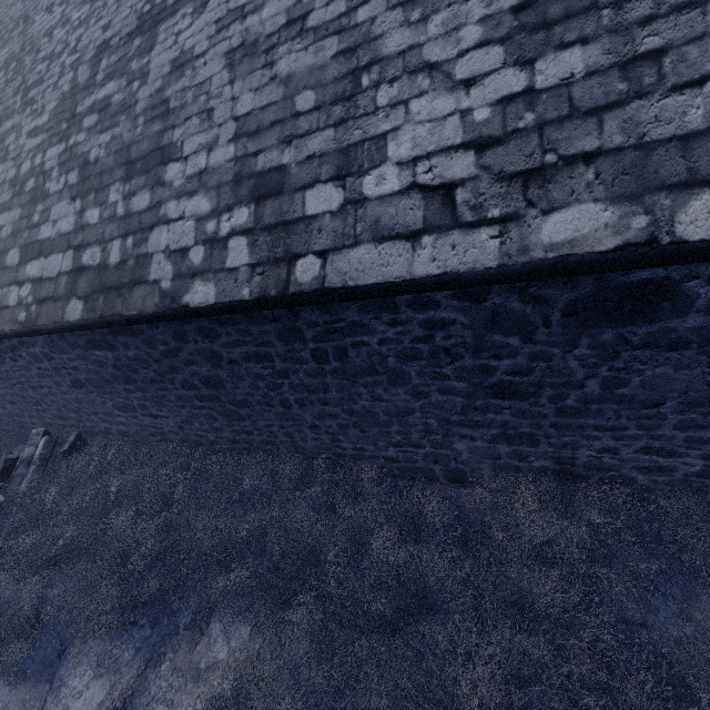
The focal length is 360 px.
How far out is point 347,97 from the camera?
2986 mm

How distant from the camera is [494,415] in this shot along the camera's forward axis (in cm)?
337

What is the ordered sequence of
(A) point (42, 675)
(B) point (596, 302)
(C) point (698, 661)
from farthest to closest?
(A) point (42, 675) > (C) point (698, 661) > (B) point (596, 302)

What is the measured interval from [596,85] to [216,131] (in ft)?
10.8

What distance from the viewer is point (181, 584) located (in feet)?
13.6

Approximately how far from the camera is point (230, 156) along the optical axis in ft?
11.4

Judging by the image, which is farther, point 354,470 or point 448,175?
point 354,470

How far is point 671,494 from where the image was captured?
3328 millimetres

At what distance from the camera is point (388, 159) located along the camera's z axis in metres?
2.74

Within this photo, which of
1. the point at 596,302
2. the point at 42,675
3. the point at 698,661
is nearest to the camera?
the point at 596,302

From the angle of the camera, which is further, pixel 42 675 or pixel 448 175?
pixel 42 675

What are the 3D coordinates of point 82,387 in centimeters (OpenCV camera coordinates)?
(-433, 52, 565)

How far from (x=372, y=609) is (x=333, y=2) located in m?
5.51

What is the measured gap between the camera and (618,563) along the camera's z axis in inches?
120

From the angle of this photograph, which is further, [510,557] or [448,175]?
[510,557]

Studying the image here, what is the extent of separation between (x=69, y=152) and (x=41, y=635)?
6.15 meters

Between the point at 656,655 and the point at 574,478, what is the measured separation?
1378 millimetres

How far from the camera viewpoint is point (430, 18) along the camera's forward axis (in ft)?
9.04

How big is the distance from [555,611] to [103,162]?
6.64 meters

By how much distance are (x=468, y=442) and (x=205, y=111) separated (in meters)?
4.43

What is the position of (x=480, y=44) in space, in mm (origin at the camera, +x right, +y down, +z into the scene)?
(908, -2235, 2559)

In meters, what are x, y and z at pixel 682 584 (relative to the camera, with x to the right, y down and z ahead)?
(2.72, 1.90, 2.95)

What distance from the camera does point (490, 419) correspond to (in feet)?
11.2
